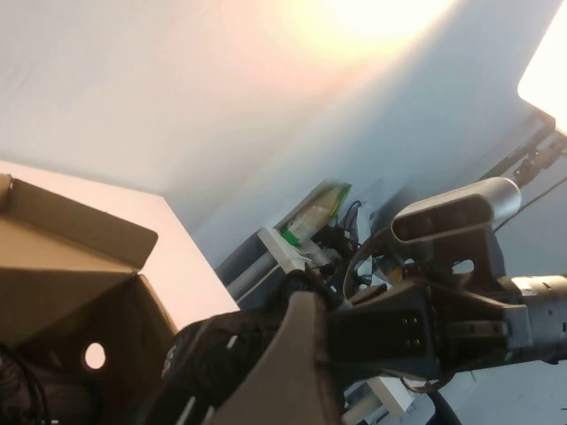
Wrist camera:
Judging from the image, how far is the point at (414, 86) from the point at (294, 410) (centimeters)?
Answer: ~137.4cm
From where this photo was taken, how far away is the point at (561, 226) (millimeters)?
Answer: It's 2307mm away.
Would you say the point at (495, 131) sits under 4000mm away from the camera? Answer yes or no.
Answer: Yes
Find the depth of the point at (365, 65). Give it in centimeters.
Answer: Maybe 111.4cm.
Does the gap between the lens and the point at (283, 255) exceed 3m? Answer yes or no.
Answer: No
